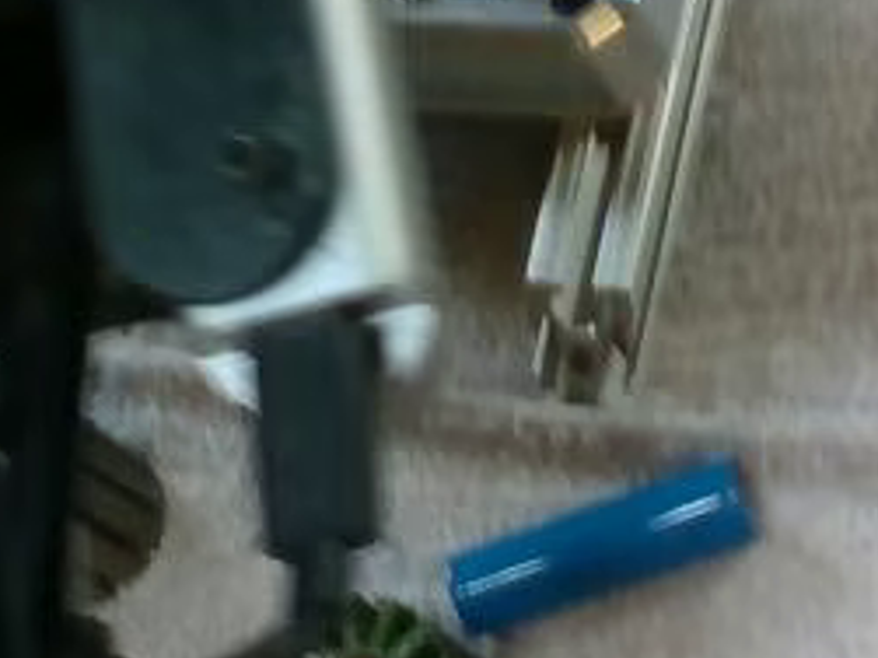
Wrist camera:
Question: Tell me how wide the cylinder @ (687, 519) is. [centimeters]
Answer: approx. 1.7 centimeters

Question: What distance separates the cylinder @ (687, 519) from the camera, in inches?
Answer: approx. 17.2 inches

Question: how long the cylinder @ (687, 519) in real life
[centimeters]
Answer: approx. 6.5 centimeters

